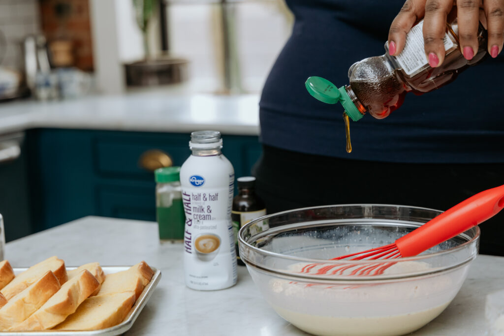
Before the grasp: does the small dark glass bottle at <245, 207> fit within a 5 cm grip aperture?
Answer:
Yes
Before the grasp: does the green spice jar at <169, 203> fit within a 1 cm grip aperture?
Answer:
No
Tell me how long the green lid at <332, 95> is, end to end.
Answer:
I make the green lid at <332, 95> about 7.1 cm.
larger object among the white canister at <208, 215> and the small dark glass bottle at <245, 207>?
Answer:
The white canister wins.
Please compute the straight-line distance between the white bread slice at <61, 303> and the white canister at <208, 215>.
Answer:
20.8 cm
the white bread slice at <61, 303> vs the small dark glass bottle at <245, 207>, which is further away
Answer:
The small dark glass bottle is further.
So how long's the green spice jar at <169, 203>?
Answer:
Maybe 9.8 cm.
